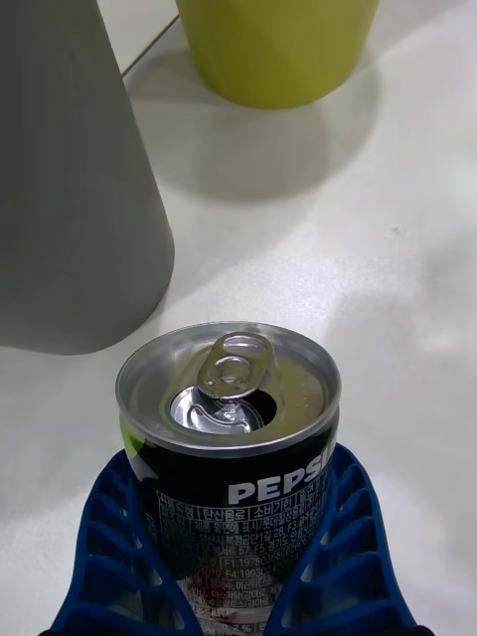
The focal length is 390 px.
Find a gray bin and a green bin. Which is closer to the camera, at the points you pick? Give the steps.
Gray bin: at (69, 190), depth ~ 15.3 cm
Green bin: at (274, 45), depth ~ 27.6 cm
Depths: 15.3 < 27.6
Closer to the camera: gray bin
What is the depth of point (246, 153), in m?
0.328
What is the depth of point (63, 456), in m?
0.277
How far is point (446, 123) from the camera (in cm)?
31.7
